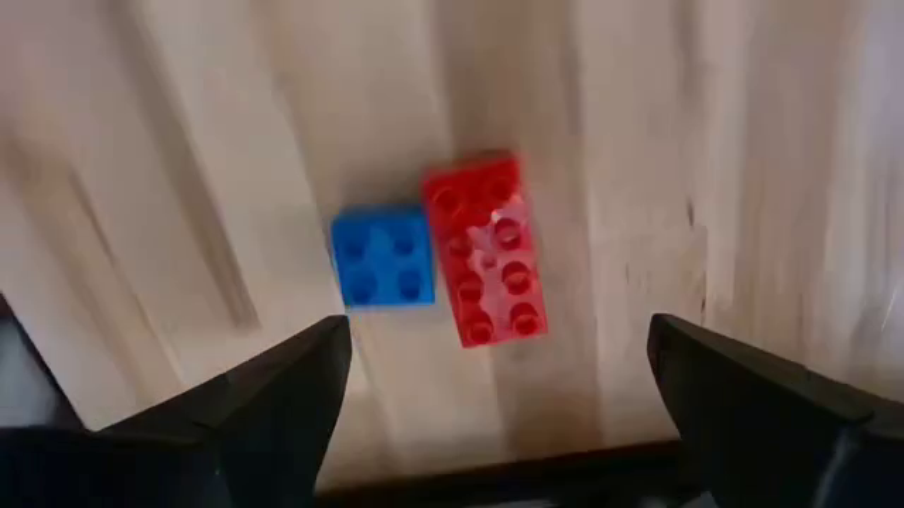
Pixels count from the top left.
In the left-right direction, the red block at (478, 212) is displaced from the claw by 5 millimetres left.
In the left-right direction, the blue block at (382, 237) is displaced from the claw by 36 millimetres left.
From the hand camera's perspective, the blue block at (382, 237) is offset from the gripper centerline by 8 millimetres up.
Along the gripper's pointing direction, the red block at (478, 212) lies ahead of the fingertips by 46 millimetres.
Along where the gripper points, the separation between its tips and the blue block at (382, 237) is 48 millimetres.
